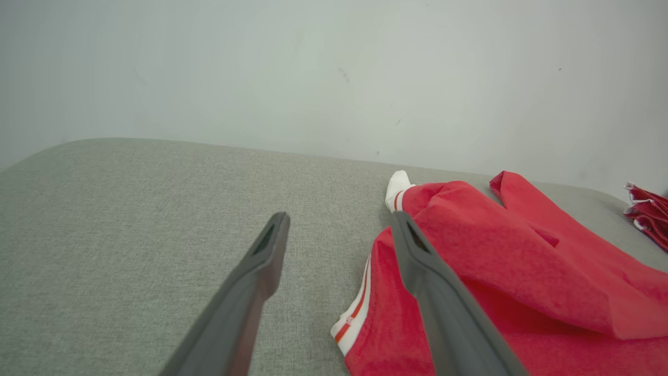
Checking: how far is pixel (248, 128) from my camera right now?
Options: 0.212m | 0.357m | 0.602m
0.602m
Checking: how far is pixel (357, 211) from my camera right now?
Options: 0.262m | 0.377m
0.262m
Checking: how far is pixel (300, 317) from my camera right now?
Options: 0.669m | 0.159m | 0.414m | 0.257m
0.159m
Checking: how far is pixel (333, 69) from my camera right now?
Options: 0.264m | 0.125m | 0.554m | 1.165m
0.554m
